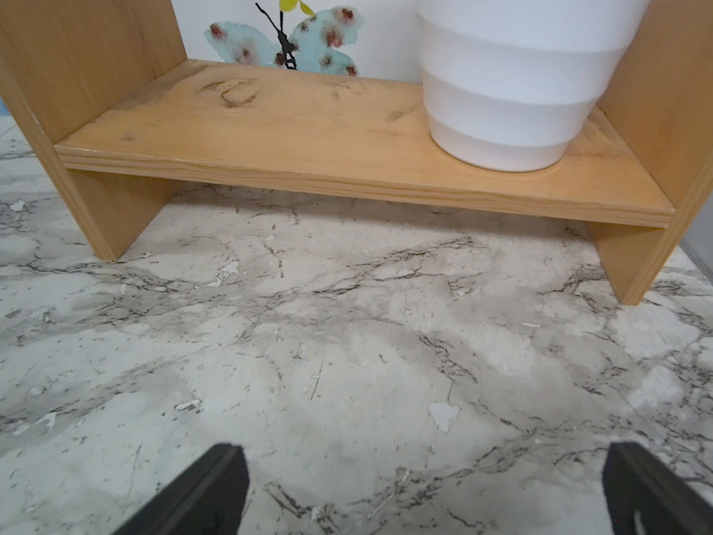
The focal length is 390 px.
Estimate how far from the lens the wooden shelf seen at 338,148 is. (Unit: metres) 0.235 m.
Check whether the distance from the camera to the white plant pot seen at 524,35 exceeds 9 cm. Yes.
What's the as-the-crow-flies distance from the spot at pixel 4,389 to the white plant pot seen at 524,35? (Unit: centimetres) 29.7 cm.
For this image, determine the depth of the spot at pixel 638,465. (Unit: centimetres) 7.7 cm.
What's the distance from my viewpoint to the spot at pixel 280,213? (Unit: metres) 0.317 m.
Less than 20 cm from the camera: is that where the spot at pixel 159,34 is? No.
